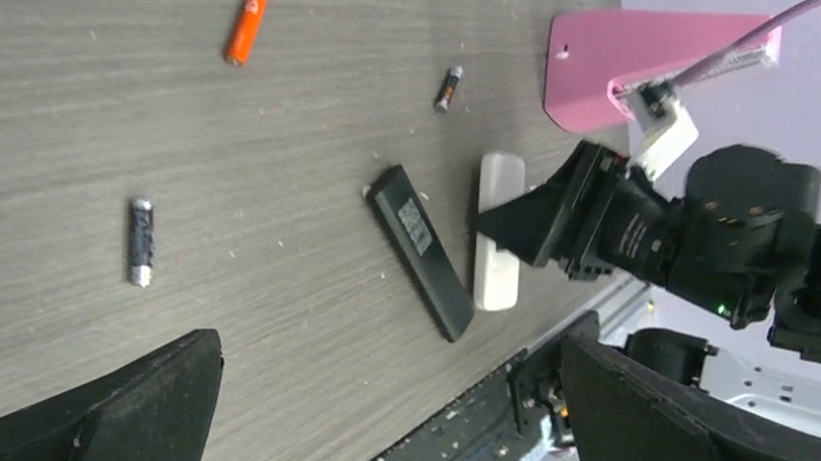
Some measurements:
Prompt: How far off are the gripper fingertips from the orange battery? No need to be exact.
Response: about 249 millimetres

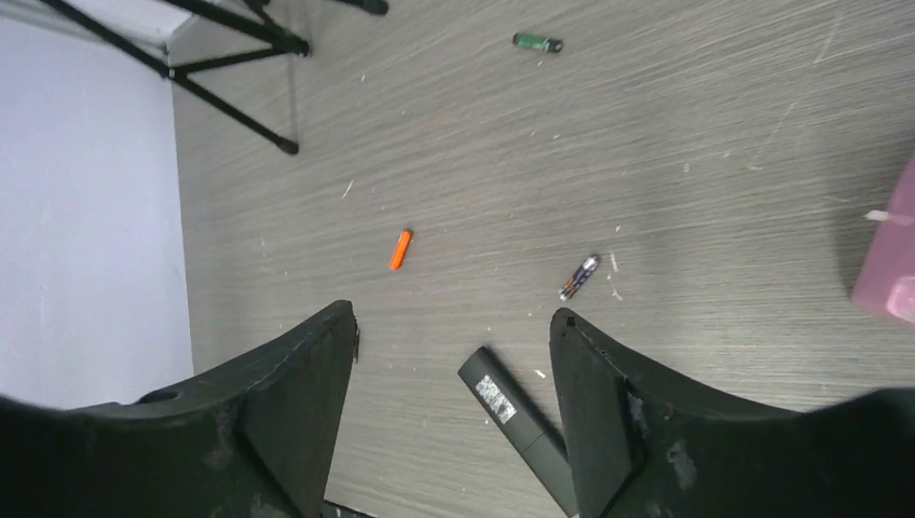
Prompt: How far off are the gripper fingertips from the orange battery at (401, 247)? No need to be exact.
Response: about 334 millimetres

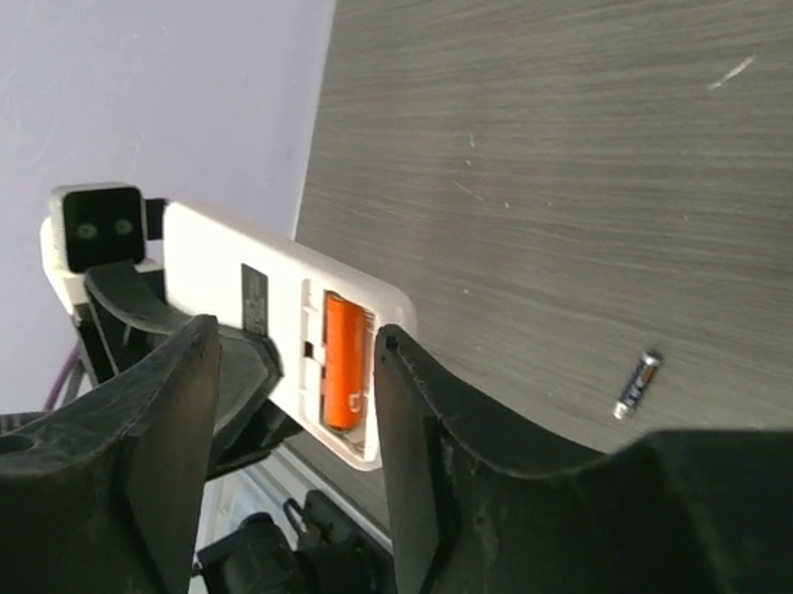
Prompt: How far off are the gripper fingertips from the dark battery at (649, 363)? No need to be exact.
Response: about 285 millimetres

